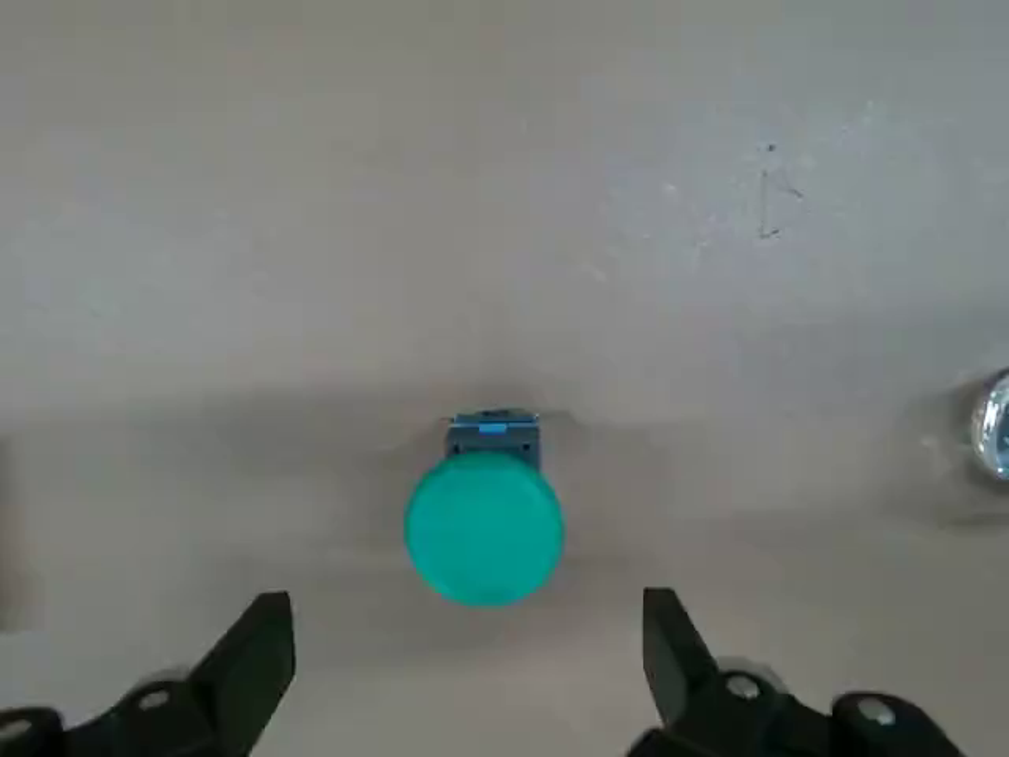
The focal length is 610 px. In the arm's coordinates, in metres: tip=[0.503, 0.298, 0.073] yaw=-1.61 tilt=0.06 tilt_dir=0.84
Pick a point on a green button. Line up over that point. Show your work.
Green button: at (484, 524)
Going straight down, the gripper lands at: (473, 595)
Gap right in the image ≈ 0.003 m
Gap up in the image ≈ 0.021 m
Image right, in the arm's axes = (cos(yaw), sin(yaw)) = (cos(-1.61), sin(-1.61)) = (-0.039, -0.999)
Image up, in the arm's axes = (-sin(yaw), cos(yaw)) = (0.999, -0.039)
Move = gap right × image right + gap up × image up = 0.003 × (-0.039, -0.999) + 0.021 × (0.999, -0.039) = (0.021, -0.004) m
New position = tip + move = (0.503, 0.298) + (0.021, -0.004) = (0.524, 0.294) m
Distance to move = √(0.021² + (-0.004)²) = 0.021 m
Lined up already (within 0.02 m)? 0.021 ≥ 0.02, so no
